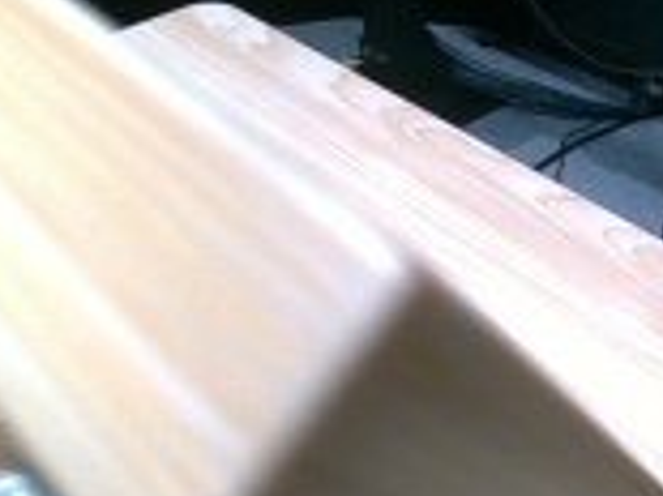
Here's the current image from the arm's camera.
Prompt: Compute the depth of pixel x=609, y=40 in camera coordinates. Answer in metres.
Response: approximately 1.674 metres

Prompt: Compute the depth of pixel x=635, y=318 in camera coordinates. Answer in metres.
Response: approximately 0.405 metres

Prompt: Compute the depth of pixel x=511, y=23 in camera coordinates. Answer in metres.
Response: approximately 1.780 metres

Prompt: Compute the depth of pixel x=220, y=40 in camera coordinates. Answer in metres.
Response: approximately 0.642 metres

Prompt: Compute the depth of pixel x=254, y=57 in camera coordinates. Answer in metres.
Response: approximately 0.619 metres

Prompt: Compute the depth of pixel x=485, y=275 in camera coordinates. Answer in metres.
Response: approximately 0.437 metres

